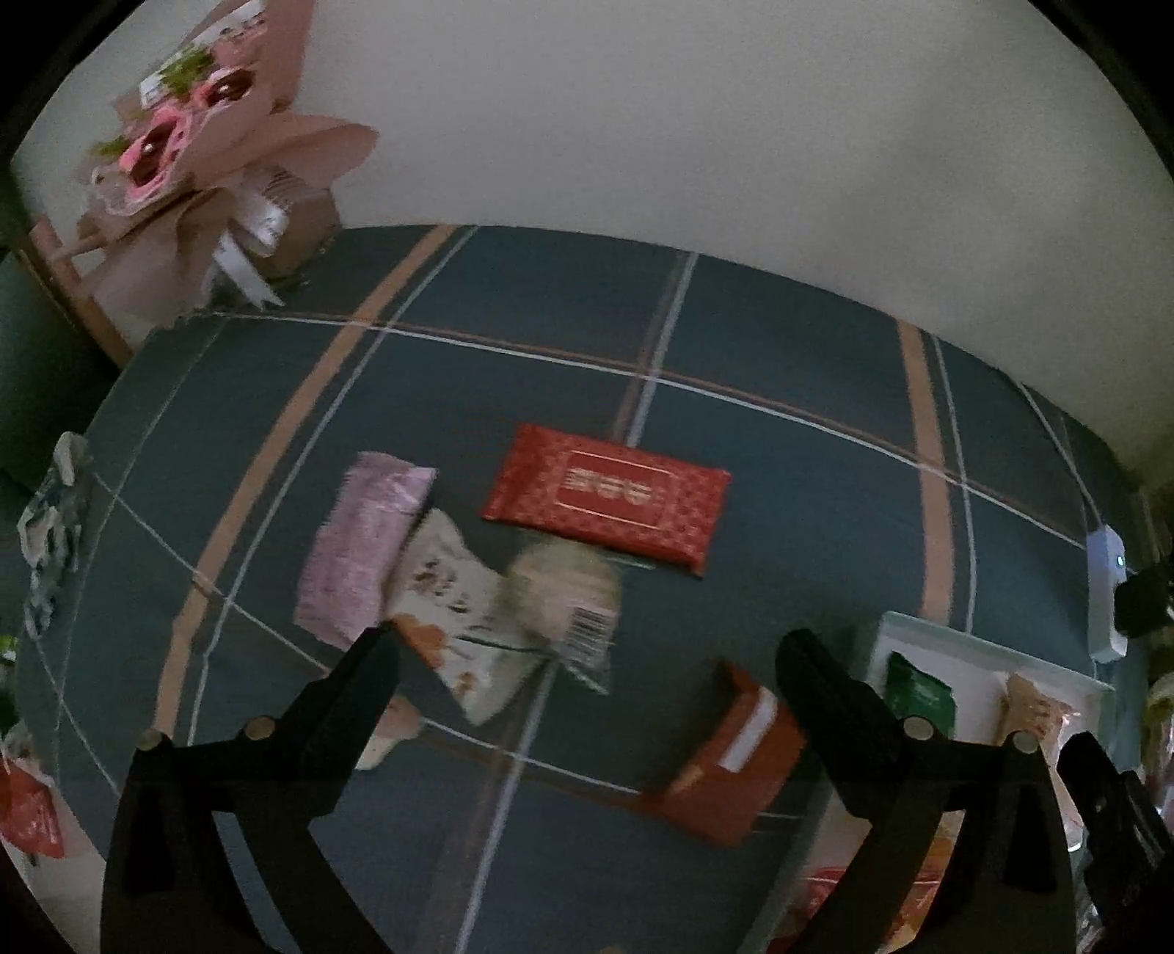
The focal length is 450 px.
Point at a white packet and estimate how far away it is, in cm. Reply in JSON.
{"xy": [452, 624], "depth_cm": 19.5}
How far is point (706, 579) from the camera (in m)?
0.218
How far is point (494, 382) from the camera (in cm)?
27.5
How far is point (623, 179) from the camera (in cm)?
29.6
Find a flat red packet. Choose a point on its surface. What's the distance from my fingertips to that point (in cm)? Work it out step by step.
Where the fingertips would meet: pixel (582, 620), depth ≈ 13.1 cm
Flat red packet: pixel (607, 496), depth ≈ 22.9 cm
Forward = object depth − fingertip depth = 22.9 − 13.1 = 9.8 cm
Right of the fingertips ≈ 1.3 cm
Down from the fingertips ≈ -3.8 cm
Distance = √(forward² + right² + down²) = √(9.8² + 1.3² + (-3.8)²) = 10.6 cm
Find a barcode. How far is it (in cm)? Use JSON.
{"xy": [581, 616], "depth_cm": 18.3}
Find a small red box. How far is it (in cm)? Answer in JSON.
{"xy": [734, 771], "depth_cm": 15.8}
